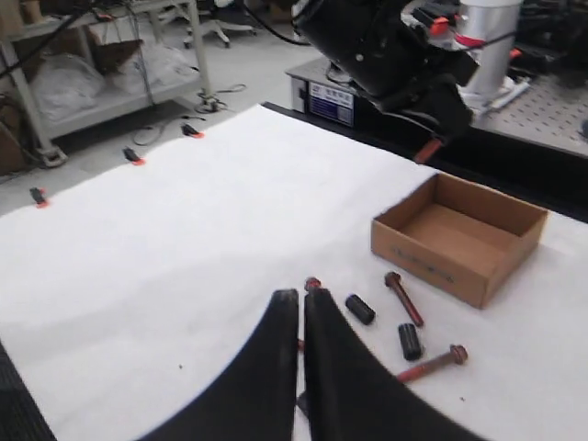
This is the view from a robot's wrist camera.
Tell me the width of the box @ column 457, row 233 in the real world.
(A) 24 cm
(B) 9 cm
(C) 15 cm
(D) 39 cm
C
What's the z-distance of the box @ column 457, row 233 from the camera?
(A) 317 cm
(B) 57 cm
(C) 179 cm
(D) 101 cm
B
